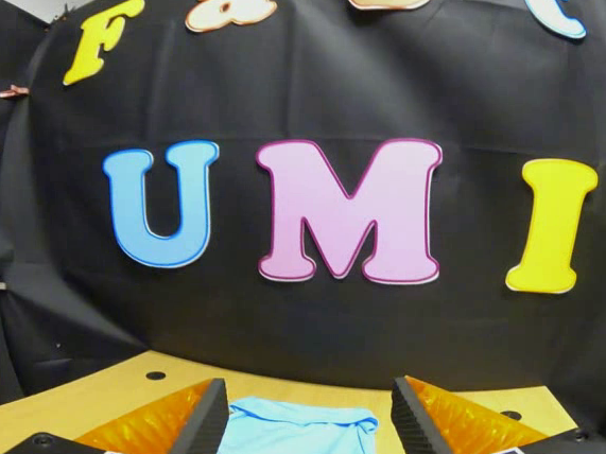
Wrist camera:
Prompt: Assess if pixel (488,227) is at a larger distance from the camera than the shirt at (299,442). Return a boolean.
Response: True

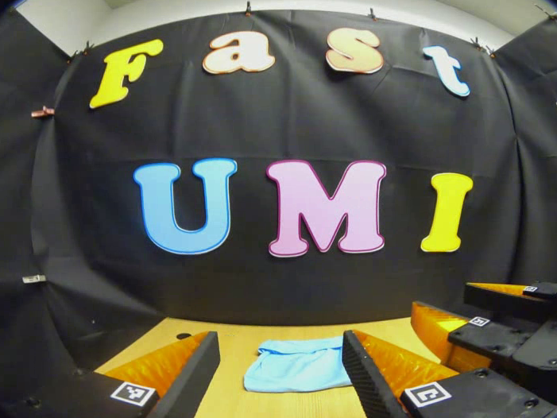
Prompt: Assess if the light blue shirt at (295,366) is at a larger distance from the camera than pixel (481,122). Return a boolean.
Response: False

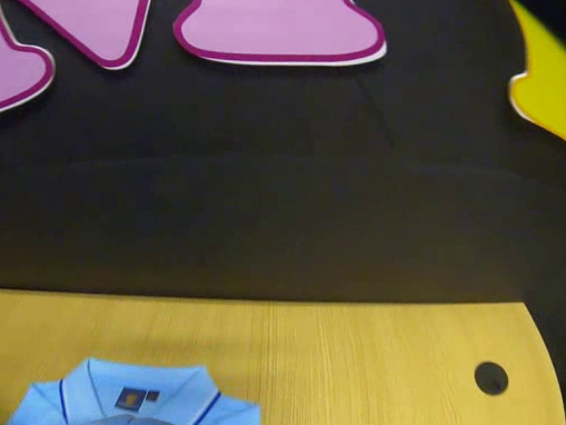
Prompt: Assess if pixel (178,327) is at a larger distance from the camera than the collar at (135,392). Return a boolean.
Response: True

